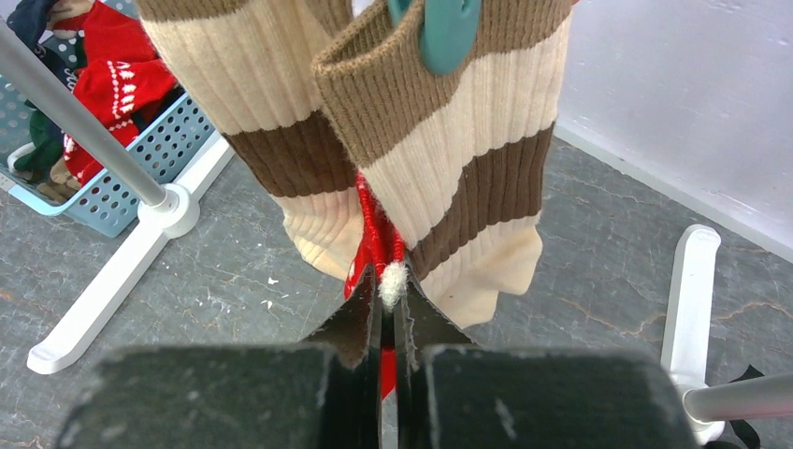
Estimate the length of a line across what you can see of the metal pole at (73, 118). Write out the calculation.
Real size ≈ 2.4 cm
Edges: (62, 129), (85, 108)
Size in the image = √((85 − 62)² + (129 − 108)²) = 31 px
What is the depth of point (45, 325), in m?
0.412
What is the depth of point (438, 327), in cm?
8.6
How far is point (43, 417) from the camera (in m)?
0.373
